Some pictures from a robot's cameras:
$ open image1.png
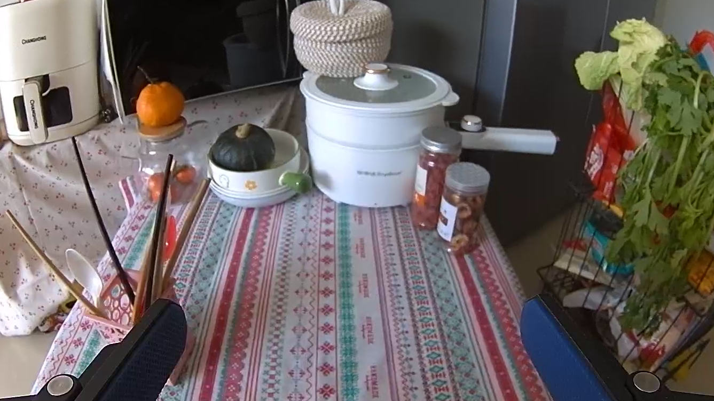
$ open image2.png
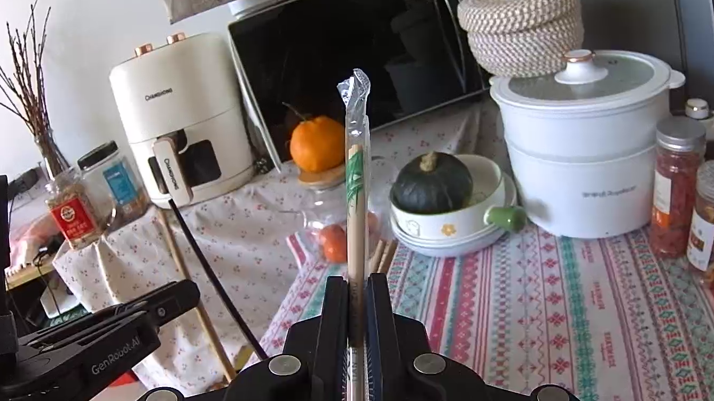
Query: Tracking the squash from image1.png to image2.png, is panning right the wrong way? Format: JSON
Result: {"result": "no"}
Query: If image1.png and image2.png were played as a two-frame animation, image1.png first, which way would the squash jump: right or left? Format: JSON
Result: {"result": "right"}
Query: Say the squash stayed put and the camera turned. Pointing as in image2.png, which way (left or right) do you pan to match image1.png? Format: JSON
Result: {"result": "right"}
